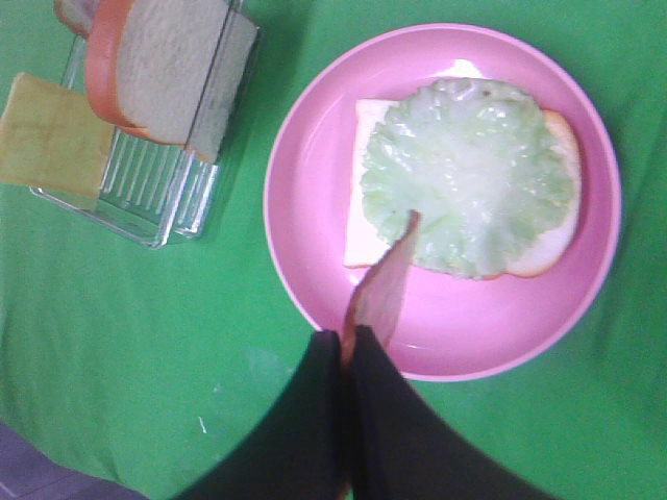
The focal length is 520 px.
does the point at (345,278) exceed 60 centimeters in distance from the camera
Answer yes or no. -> no
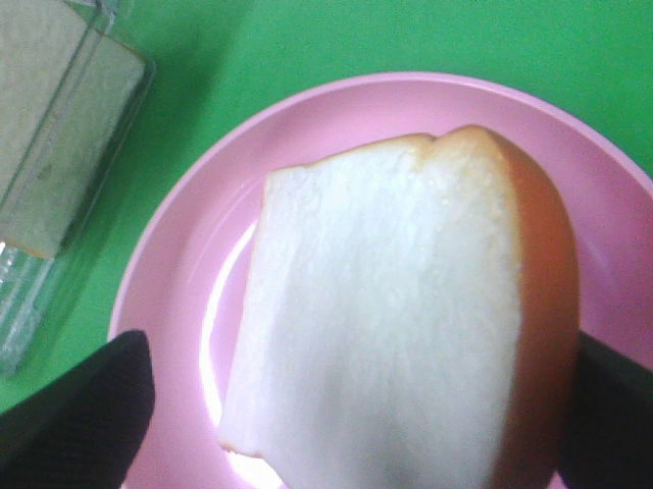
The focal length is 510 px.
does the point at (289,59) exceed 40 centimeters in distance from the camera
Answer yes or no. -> no
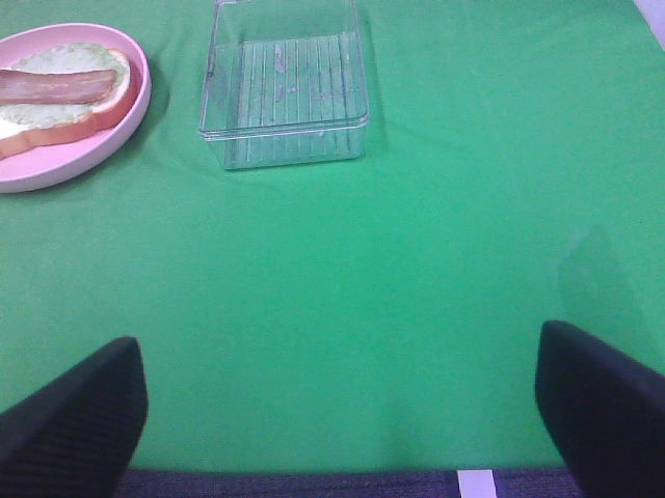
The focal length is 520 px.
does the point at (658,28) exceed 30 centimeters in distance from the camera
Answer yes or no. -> yes
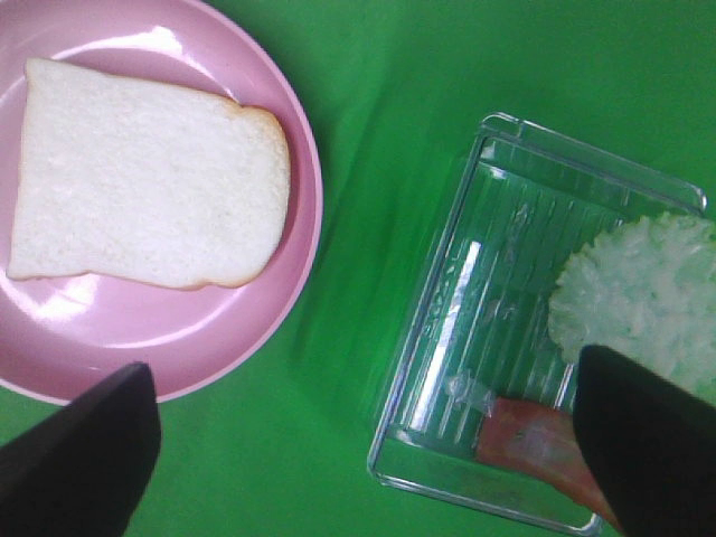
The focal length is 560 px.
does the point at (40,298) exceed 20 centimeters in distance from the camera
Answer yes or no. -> yes
